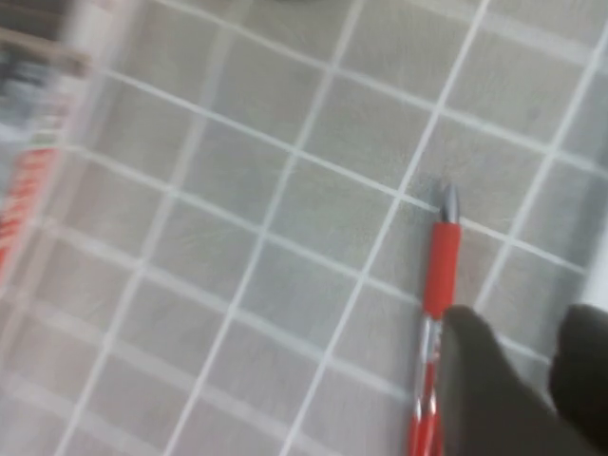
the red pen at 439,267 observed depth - 23.6 cm
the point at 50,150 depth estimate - 26.3 cm
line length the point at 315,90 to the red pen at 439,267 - 9.1 cm
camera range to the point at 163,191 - 26.4 cm
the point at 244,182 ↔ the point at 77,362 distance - 11.8 cm
